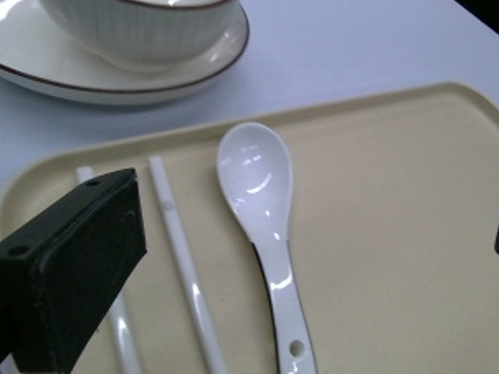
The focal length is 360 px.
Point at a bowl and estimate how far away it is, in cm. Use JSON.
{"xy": [149, 22], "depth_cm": 16.9}
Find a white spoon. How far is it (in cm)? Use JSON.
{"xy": [255, 166], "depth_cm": 19.6}
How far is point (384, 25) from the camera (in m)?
0.403
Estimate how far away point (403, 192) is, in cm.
24.1
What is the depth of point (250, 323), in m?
0.159
